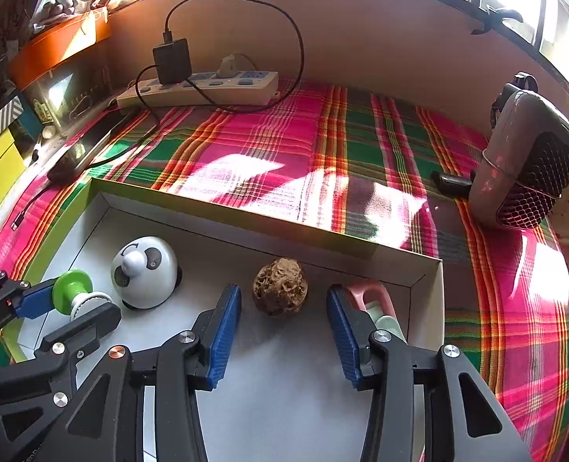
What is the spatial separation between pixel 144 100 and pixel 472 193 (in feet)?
1.370

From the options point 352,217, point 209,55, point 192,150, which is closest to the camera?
point 352,217

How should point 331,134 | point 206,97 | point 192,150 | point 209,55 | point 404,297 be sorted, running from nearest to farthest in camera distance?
1. point 404,297
2. point 192,150
3. point 331,134
4. point 206,97
5. point 209,55

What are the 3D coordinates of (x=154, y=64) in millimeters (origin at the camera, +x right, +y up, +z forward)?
(-255, 329, 337)

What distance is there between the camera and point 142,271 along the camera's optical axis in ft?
0.372

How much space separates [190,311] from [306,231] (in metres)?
0.078

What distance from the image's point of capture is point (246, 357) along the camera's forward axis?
109 millimetres

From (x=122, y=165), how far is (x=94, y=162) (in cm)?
5.5

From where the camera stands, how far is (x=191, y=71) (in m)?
0.286

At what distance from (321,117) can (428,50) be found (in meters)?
0.219

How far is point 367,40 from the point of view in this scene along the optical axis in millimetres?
255

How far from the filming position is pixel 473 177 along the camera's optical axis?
0.570 ft

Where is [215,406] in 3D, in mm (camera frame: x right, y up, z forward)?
(-34, -88, 93)

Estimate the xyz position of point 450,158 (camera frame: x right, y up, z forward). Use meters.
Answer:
(0.197, 0.085, 0.226)

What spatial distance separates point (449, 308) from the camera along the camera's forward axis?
125mm

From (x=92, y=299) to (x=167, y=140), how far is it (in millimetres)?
185

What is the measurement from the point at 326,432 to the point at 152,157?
0.845ft

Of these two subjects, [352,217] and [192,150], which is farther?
[192,150]

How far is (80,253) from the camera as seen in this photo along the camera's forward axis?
0.450ft

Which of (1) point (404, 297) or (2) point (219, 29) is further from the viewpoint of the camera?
(2) point (219, 29)

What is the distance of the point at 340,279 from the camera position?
134mm

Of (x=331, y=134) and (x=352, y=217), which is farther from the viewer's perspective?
(x=331, y=134)

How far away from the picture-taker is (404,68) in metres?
0.271
